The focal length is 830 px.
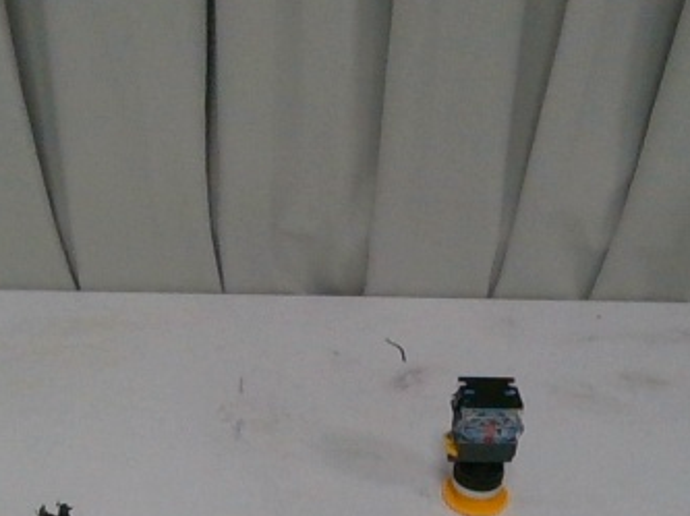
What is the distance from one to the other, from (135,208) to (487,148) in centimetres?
27.3

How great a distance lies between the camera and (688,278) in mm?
698

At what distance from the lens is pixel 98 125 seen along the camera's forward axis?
61.3 centimetres

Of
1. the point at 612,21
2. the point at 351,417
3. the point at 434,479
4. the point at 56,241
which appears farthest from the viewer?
the point at 56,241

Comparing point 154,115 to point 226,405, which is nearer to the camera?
point 226,405

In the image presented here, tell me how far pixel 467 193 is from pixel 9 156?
1.136 ft

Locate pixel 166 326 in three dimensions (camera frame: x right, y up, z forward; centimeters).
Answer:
(-14.1, -5.4, 64.7)

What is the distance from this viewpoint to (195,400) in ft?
1.831

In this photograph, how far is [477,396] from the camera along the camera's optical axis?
1.450 feet

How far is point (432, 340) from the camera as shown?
64.4cm

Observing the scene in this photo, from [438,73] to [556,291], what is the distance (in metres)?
0.225

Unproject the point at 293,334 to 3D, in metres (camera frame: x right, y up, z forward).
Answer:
(-0.041, -0.061, 0.645)

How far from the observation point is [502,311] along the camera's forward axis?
2.268ft

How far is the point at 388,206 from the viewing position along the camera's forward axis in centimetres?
65.1

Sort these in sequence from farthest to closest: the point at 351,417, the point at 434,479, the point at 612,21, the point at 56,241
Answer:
the point at 56,241 > the point at 612,21 > the point at 351,417 > the point at 434,479

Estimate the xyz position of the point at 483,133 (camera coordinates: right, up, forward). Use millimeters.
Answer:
(101, 89, 618)

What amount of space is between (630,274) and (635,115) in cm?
14.0

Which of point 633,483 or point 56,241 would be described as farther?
point 56,241

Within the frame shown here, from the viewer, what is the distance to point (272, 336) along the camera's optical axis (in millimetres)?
640

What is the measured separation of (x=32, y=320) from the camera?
2.131 feet

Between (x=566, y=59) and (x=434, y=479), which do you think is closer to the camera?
(x=434, y=479)

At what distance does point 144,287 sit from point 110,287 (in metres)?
0.028

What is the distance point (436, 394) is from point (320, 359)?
0.092 m
